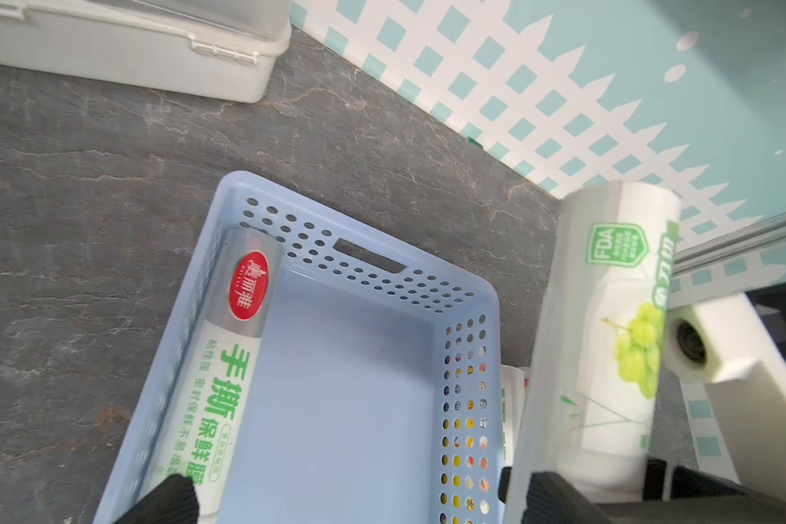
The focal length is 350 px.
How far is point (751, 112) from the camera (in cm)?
46.7
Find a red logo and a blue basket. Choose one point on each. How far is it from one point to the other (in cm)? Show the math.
Red logo: at (247, 289), depth ≈ 25.2 cm
Blue basket: at (360, 491), depth ≈ 28.9 cm
Difference in the image plane ≈ 17.8 cm
Depth difference = 28.9 - 25.2 = 3.7 cm
Total distance = √(difference in the image plane² + depth difference²) = √(17.8² + 3.7²) = 18.2 cm
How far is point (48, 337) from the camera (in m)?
0.23
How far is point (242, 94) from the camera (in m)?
0.34
